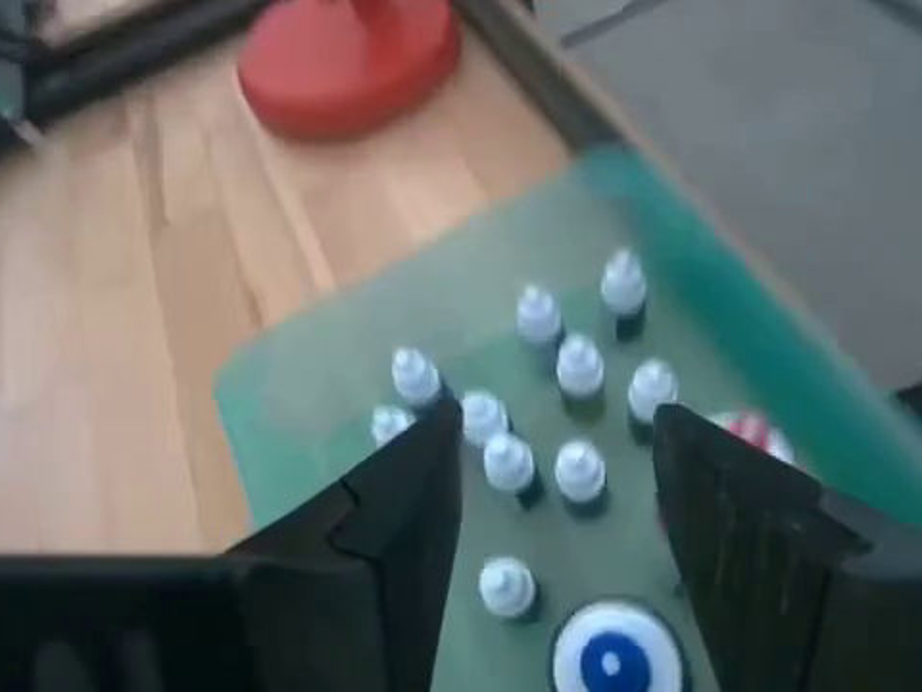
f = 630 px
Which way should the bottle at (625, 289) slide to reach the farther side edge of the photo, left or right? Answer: Left
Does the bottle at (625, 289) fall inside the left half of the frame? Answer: No
